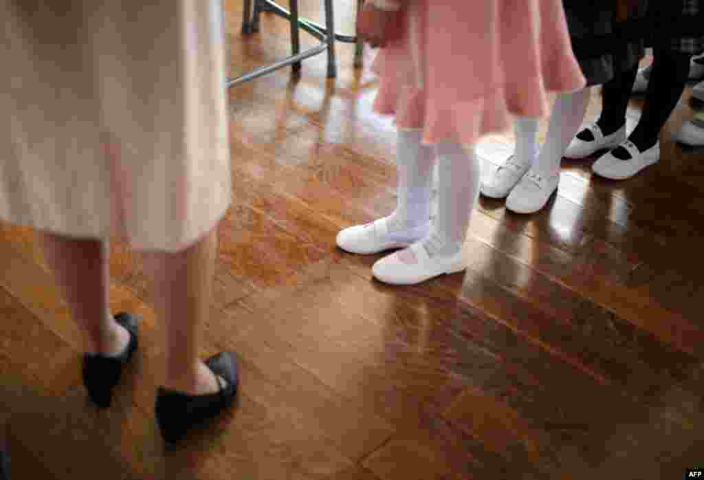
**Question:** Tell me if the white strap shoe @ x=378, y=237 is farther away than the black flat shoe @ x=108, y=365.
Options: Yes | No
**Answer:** Yes

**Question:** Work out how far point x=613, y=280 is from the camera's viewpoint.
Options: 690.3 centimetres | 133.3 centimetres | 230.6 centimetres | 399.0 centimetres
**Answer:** 230.6 centimetres

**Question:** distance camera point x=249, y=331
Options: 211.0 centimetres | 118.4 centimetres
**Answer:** 211.0 centimetres

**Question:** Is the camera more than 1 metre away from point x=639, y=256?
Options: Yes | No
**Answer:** Yes

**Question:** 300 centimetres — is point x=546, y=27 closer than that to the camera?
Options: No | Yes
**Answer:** Yes

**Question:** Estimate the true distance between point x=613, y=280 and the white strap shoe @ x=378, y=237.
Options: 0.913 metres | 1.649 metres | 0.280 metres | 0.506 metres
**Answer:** 0.506 metres

